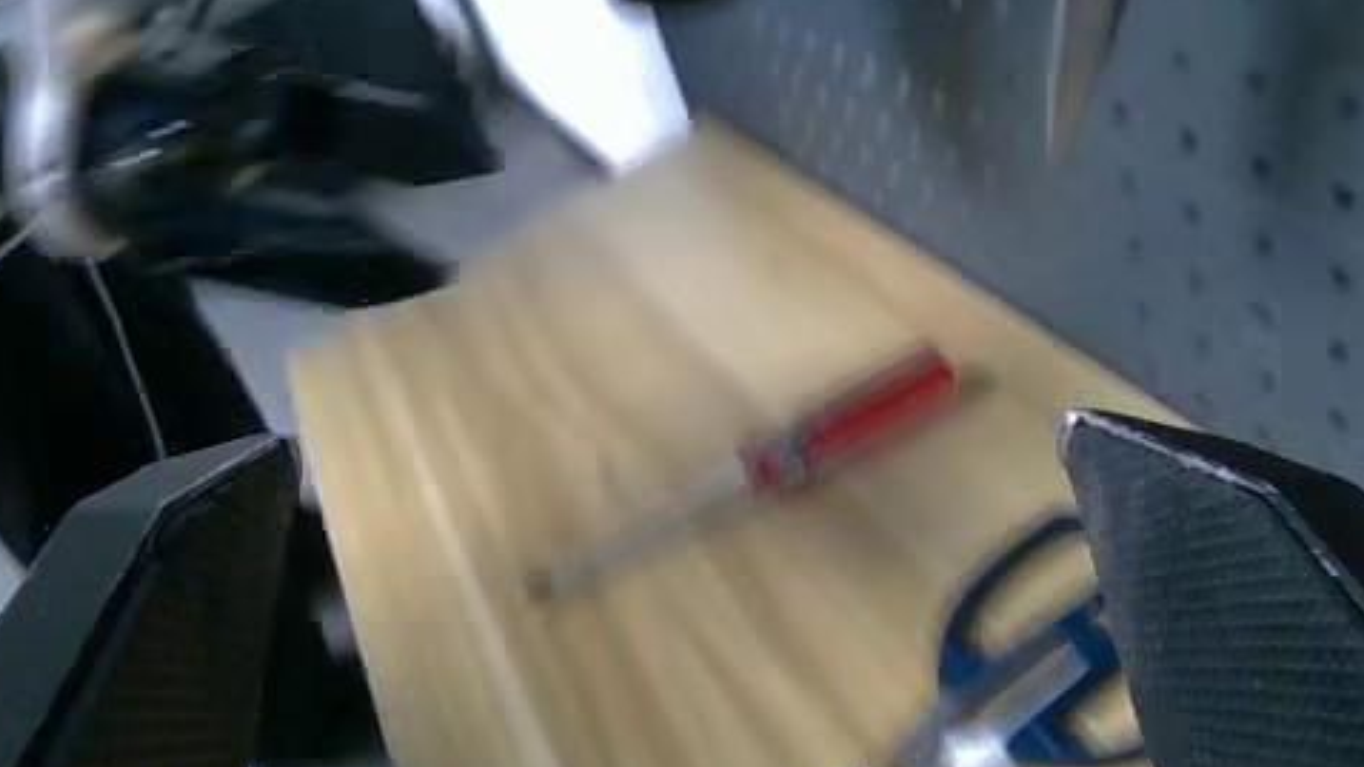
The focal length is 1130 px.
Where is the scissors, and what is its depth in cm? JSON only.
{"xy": [1000, 719], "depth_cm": 31.0}
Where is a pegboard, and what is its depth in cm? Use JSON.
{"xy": [1265, 238], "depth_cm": 29.5}
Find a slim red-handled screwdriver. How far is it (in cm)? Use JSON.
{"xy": [911, 392], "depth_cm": 41.7}
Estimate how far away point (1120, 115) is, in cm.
32.3
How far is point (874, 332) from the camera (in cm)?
45.7
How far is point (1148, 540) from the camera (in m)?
0.089
